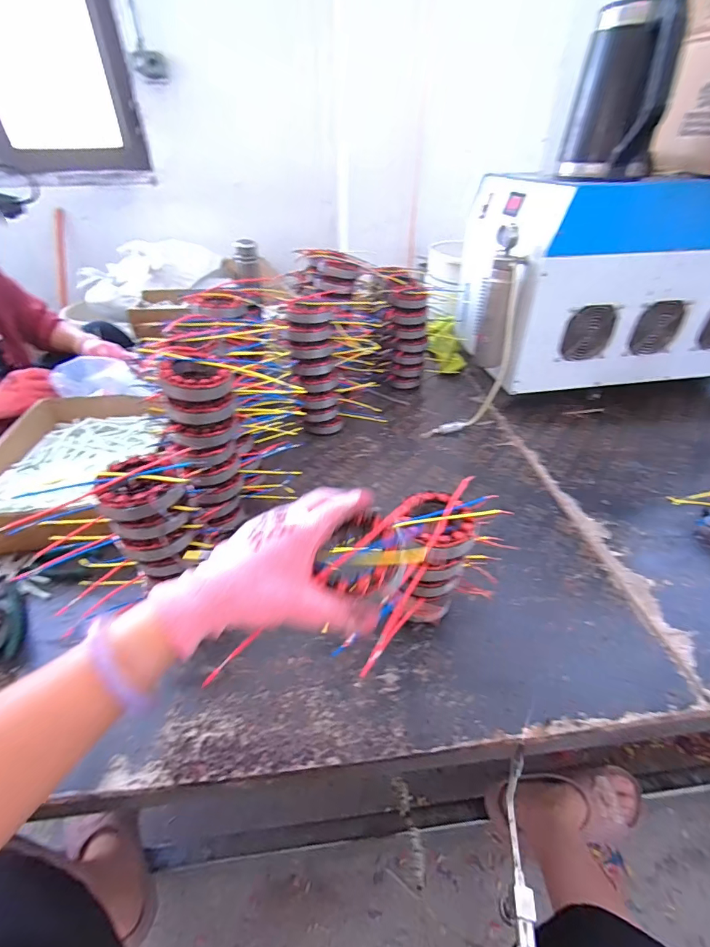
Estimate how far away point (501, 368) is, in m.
0.801
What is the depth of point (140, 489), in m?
0.427
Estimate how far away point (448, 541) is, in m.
0.434
